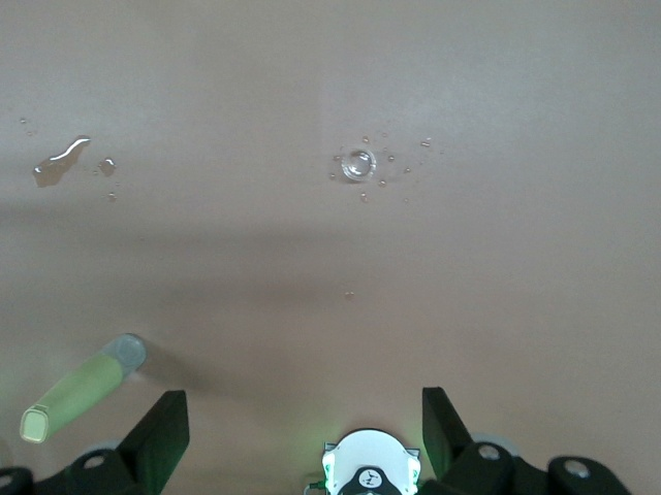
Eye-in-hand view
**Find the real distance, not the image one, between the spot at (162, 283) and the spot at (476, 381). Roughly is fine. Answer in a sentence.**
The spot at (162, 283) and the spot at (476, 381) sit about 61 centimeters from each other.

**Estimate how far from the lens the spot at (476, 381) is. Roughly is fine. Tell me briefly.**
The depth of the spot at (476, 381) is 73 centimeters.

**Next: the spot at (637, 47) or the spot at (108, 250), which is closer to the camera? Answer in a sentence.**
Depth-wise, of the spot at (637, 47) and the spot at (108, 250), the nearer is the spot at (637, 47).

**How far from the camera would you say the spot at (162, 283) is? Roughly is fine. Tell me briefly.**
The depth of the spot at (162, 283) is 75 centimeters.

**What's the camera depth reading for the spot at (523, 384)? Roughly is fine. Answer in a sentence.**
Along the camera's viewing axis, the spot at (523, 384) is 72 centimeters out.

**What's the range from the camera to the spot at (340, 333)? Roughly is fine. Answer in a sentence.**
From the lens, the spot at (340, 333) is about 74 centimeters away.

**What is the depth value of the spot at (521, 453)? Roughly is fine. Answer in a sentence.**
Measured from the camera, the spot at (521, 453) is 76 centimeters away.

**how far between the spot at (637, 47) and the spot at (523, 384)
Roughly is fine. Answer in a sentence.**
Going straight from the spot at (637, 47) to the spot at (523, 384) covers 57 centimeters.

